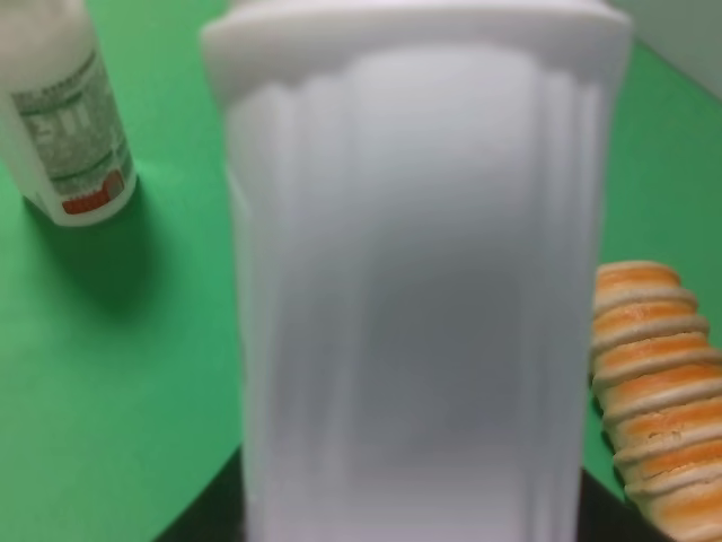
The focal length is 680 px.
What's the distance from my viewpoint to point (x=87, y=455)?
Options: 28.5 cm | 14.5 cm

28.5 cm

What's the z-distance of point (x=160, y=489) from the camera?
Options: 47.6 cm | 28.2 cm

28.2 cm

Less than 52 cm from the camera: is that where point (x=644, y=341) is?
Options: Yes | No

Yes

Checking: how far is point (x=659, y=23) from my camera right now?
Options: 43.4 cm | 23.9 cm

43.4 cm

